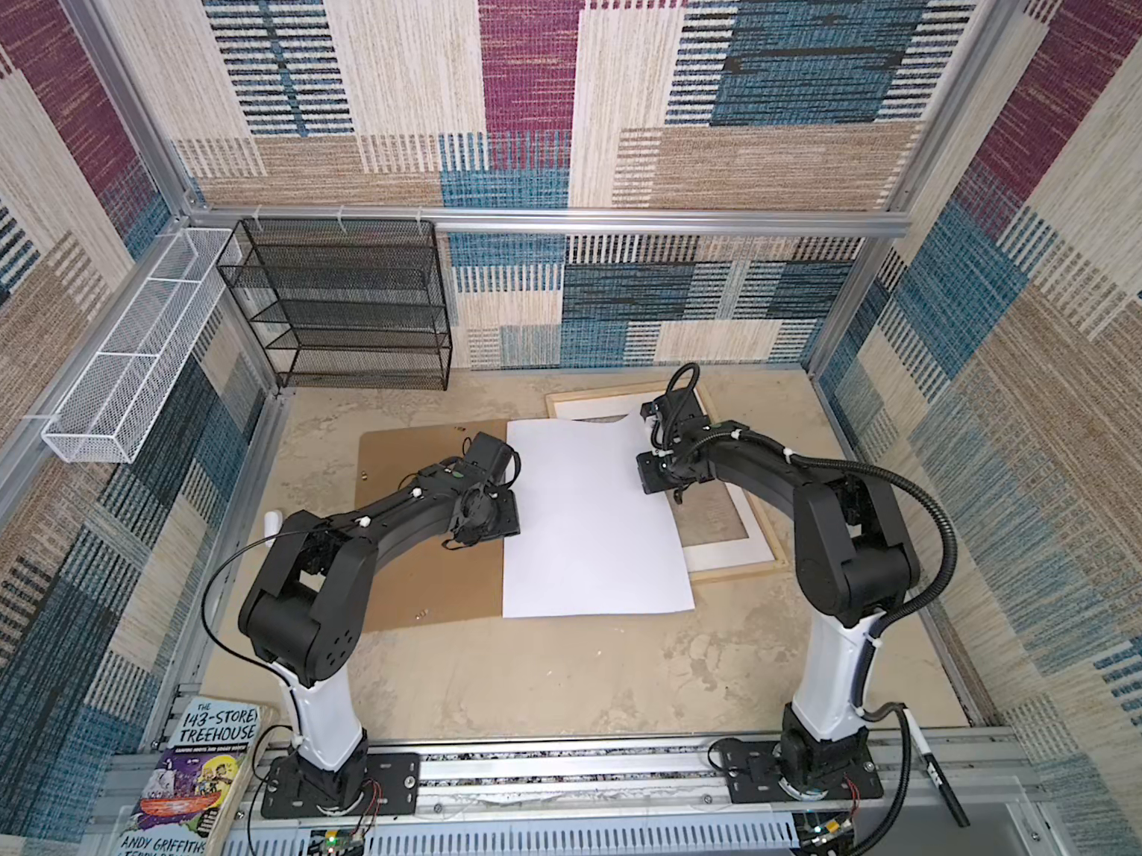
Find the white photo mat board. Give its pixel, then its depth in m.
(703, 557), 0.971 m
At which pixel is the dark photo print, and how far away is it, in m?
(590, 542), 0.957 m
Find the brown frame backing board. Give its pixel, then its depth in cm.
(392, 452), 113.1 cm
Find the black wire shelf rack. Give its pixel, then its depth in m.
(335, 303), 1.126 m
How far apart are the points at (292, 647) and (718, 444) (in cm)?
52.6
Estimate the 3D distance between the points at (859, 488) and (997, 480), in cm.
39.7
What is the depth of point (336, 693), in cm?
58.2
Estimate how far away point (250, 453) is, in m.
1.170
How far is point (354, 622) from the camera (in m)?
0.513
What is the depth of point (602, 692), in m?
0.822
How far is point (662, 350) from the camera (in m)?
1.253
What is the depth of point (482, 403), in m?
1.190
